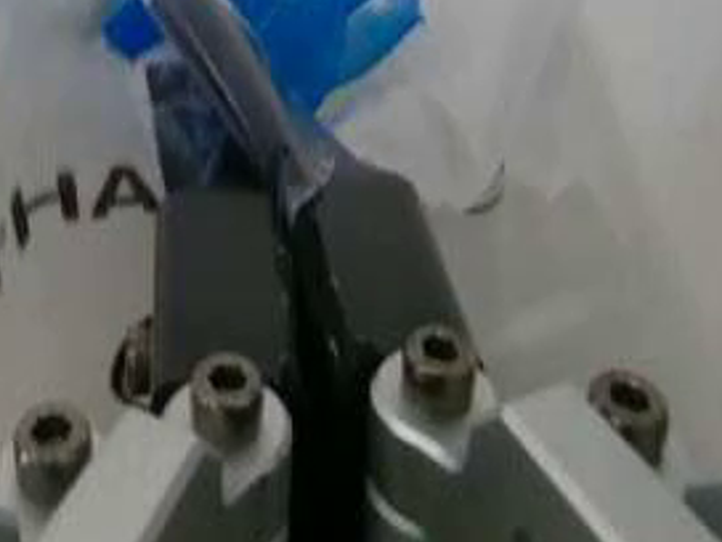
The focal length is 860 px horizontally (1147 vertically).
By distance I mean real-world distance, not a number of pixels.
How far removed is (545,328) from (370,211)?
1.074ft

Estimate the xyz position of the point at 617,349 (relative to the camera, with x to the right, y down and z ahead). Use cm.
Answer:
(11.4, 2.5, 43.2)

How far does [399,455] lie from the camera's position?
0.296 ft

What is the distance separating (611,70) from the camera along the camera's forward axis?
39.3cm

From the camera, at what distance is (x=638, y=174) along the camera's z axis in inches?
16.02

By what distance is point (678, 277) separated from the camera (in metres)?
0.42

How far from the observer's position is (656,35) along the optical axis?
0.39 m

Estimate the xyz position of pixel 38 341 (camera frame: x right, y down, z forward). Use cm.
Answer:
(-16.4, 2.8, 42.4)

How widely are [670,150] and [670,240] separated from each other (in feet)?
0.10

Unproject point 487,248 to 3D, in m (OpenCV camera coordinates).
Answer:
(0.056, -0.009, 0.420)

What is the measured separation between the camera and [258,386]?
3.40 inches

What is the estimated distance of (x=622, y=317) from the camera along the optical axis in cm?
42.7

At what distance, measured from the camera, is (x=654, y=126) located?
1.312 ft

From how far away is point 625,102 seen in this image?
0.40m
